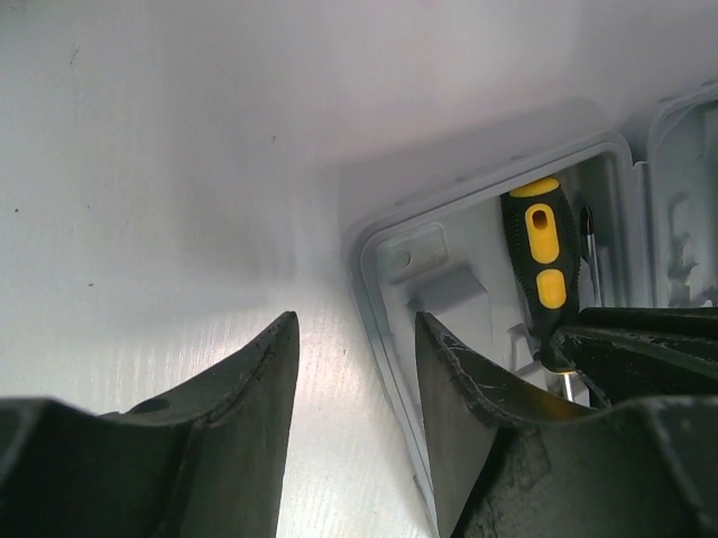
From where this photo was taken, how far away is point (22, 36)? Point (22, 36) sits about 0.118 metres away.
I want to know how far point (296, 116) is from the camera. I'd estimate 0.146 metres.
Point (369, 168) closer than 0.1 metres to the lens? no
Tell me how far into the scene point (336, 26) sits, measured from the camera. About 0.143 metres from the camera.
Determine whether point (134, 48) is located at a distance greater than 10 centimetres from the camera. yes
